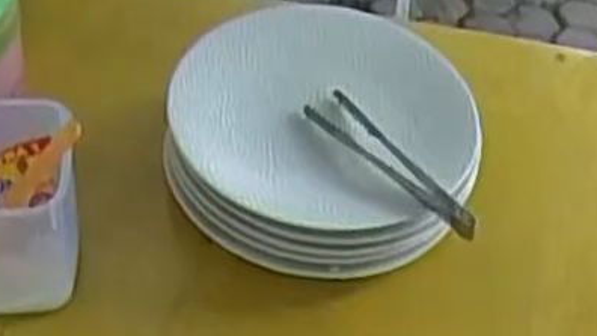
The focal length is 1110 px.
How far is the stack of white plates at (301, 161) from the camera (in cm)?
74.4
